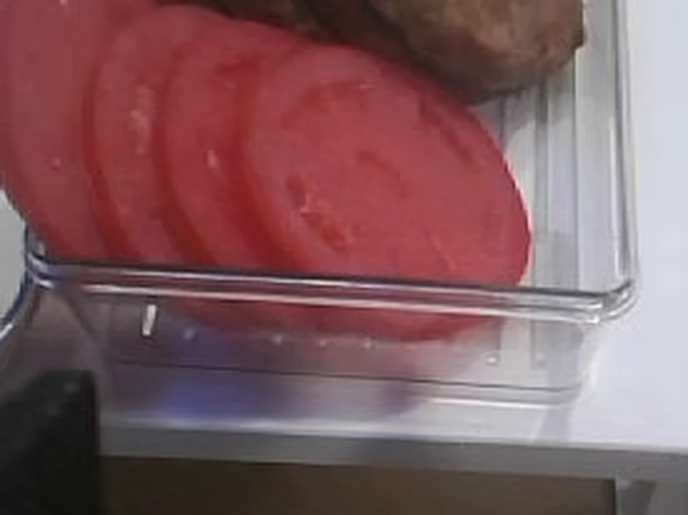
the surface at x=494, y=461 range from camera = 11.5in.
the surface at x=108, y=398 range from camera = 11.6in.
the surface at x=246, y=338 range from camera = 11.1in.
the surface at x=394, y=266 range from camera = 11.0in.
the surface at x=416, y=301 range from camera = 10.1in.
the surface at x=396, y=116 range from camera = 12.1in.
